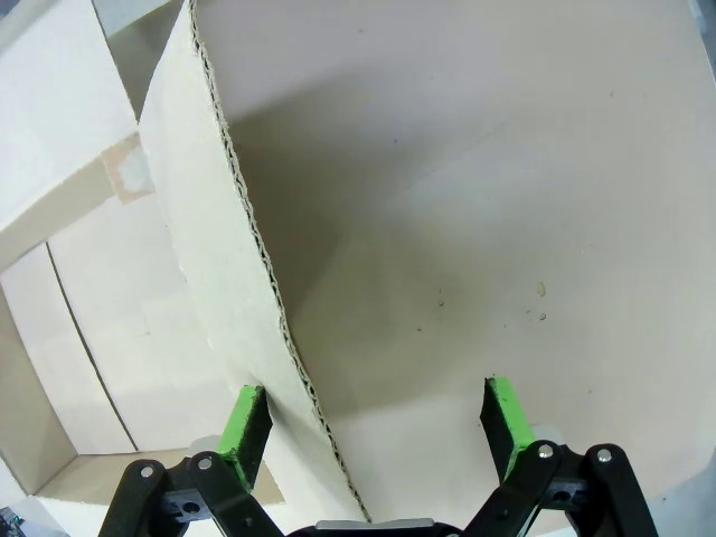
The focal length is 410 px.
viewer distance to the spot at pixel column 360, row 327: 302 millimetres
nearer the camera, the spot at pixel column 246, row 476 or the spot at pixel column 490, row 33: the spot at pixel column 246, row 476
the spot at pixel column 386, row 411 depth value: 317 millimetres
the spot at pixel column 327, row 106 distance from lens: 267 millimetres
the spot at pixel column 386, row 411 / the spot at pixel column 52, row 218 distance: 321 millimetres
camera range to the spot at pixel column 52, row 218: 263 millimetres
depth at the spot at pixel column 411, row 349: 302 millimetres
